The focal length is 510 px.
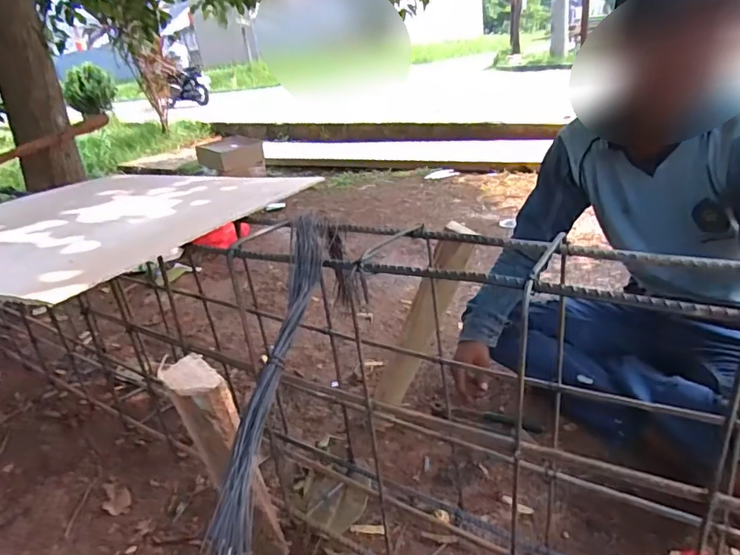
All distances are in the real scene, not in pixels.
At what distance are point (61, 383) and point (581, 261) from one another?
5.191 ft

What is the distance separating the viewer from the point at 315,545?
0.812 m

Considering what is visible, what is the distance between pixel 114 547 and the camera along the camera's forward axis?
0.889 m

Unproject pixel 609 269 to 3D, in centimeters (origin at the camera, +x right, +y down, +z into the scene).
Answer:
(79.7, -2.6, 164.5)

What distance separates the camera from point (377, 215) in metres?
2.547

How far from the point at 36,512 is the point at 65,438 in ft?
0.683

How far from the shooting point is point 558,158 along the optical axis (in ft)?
3.338

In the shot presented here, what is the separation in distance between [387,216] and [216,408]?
2.101 m

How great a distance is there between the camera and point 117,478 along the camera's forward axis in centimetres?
104.0

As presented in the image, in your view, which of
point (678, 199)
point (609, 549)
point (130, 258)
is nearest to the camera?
point (130, 258)

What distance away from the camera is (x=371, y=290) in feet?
5.472

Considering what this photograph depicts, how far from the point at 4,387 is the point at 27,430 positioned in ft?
1.041

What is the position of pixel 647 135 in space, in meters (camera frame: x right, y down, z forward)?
(0.497, -0.255, 0.886)

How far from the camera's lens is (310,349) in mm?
1375

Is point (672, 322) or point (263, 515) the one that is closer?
point (263, 515)

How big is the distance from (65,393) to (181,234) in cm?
88.4

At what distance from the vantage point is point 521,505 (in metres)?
0.830

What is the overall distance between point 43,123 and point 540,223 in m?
2.043

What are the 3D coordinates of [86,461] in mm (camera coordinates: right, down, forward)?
(-597, 389, 1094)

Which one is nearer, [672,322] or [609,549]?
[609,549]

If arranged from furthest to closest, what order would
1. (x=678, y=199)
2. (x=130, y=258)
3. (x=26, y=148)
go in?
(x=26, y=148) > (x=678, y=199) > (x=130, y=258)

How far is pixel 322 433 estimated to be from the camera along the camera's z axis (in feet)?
3.495
